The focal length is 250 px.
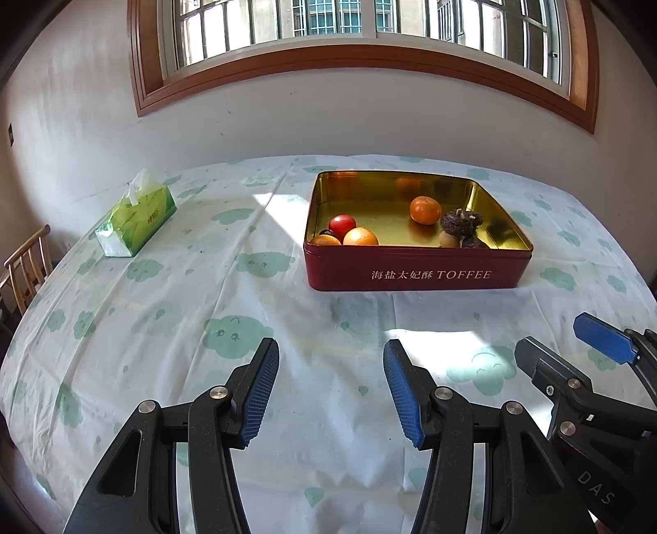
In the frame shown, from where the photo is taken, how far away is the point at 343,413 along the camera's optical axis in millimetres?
154

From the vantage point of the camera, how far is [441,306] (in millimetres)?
217

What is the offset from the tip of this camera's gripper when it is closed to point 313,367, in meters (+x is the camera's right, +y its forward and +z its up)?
(-0.013, 0.050, -0.032)

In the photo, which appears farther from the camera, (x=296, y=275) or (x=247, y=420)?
(x=296, y=275)

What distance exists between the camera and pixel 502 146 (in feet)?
1.730

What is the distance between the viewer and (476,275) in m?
0.216

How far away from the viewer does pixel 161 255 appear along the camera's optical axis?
0.294 m

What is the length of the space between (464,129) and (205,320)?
723 millimetres

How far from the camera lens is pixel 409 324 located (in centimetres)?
20.6

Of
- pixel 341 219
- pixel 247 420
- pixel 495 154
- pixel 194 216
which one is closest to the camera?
pixel 247 420

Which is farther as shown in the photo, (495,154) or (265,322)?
(495,154)

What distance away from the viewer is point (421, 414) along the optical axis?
67mm

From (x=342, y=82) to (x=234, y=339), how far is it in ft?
2.077

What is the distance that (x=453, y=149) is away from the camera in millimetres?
572

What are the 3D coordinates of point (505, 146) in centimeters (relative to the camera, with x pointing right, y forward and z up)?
(50.4, 52.5, 37.8)

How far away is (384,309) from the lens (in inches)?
8.56

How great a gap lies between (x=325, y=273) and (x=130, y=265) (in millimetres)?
291

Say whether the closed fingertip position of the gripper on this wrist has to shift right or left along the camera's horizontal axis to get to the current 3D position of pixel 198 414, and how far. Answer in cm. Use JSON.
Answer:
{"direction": "left", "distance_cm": 4.0}

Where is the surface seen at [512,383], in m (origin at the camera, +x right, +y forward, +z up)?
(0.149, 0.154, -0.086)

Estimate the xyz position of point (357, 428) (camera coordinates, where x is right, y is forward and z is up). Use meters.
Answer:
(0.018, 0.146, -0.100)

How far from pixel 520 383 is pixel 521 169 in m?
0.720

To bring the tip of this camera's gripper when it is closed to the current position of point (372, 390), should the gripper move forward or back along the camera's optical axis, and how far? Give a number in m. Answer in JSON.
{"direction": "forward", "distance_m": 0.035}

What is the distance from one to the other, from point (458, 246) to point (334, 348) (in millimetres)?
180

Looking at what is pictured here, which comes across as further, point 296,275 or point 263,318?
point 296,275

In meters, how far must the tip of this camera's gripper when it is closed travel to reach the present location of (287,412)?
0.070

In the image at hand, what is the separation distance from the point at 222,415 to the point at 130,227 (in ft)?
1.183

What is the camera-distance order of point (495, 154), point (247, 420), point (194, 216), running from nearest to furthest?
point (247, 420) → point (194, 216) → point (495, 154)
